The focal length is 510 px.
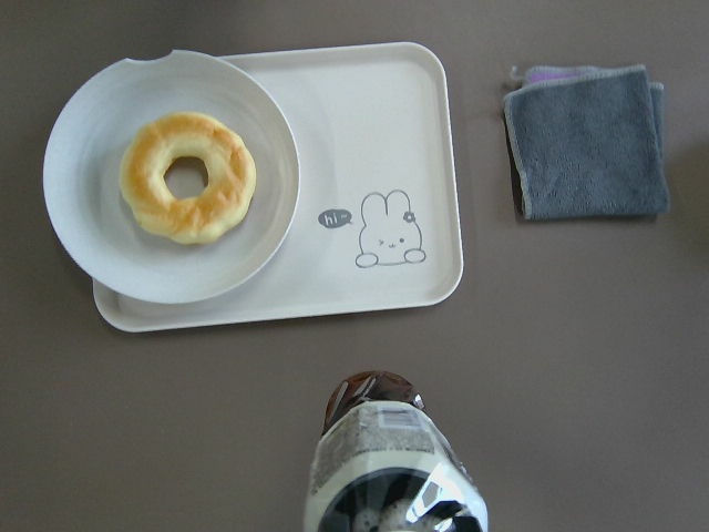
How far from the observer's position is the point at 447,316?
0.436m

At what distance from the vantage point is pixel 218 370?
0.432m

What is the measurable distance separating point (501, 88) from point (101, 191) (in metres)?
0.349

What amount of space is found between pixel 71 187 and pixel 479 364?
14.36 inches

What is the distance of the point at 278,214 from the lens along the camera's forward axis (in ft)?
1.403

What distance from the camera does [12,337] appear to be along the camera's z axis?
0.431 metres

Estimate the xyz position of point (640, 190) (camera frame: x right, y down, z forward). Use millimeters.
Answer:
(241, -63, 432)

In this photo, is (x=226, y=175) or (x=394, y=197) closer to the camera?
(x=226, y=175)

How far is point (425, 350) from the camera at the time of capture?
0.435 metres

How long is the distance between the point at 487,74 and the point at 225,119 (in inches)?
8.99

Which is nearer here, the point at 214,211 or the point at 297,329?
the point at 214,211

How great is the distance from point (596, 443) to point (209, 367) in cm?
33.4

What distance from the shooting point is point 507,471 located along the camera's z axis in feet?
1.418

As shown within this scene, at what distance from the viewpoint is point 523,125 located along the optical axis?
436 millimetres

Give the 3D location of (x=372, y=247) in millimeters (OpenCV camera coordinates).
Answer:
(14, -14, 436)

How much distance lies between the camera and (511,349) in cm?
43.6

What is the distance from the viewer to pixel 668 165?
0.443 meters

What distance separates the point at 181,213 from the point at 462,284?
23.7 centimetres

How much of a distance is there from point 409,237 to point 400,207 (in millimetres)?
27

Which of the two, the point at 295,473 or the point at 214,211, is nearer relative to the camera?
the point at 214,211

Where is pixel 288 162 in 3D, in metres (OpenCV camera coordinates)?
(-0.056, -0.085, 0.425)
